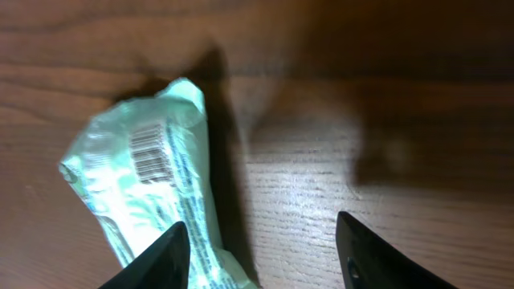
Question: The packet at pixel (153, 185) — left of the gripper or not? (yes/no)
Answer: yes

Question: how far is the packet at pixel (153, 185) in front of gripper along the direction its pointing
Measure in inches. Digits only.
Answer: 0.4

